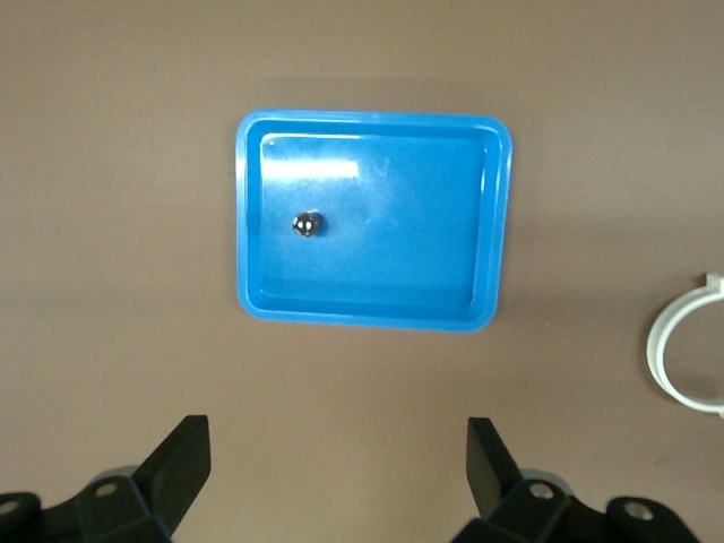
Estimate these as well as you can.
For this image, determine the depth of the spot at pixel <306, 475>.
Answer:
64.8 centimetres
How far from the camera would you say the spot at pixel <162, 36> is?
Answer:
54.7 centimetres
Please tell me the depth of the spot at pixel <177, 54> as seen from the camera.
Answer:
54.9 centimetres
Determine whether the spot at pixel <597, 474> is located at a distance greater than 200 centimetres from the camera.
Answer:
no
What's the 3D distance the spot at pixel <172, 104> to the spot at pixel <196, 183>?
Answer:
10.3 centimetres
For this image, determine the depth of the spot at pixel <115, 97>.
Answer:
56.3 centimetres
how far away is the spot at pixel <172, 104> from the camera in this shot
Answer:
56.1 centimetres
What distance is the spot at pixel <196, 183> from the camera at?
Answer:
57.8 centimetres
